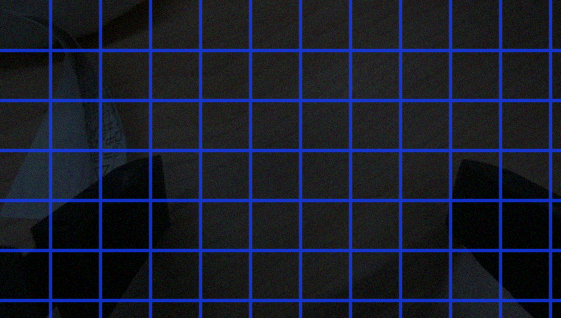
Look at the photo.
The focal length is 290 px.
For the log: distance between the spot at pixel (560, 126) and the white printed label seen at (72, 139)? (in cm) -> 18.6 centimeters
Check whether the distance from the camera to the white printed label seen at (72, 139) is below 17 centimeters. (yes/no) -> Yes
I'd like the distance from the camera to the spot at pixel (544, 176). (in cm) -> 10.3 centimeters
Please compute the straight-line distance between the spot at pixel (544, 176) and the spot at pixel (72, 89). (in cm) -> 18.3 centimeters
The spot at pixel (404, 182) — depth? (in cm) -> 10.2 centimeters
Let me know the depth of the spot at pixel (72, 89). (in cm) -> 11.5 centimeters
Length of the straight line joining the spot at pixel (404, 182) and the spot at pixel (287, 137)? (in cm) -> 4.5 centimeters
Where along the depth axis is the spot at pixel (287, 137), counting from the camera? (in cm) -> 11.0 centimeters
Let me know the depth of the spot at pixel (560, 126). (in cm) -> 11.2 centimeters
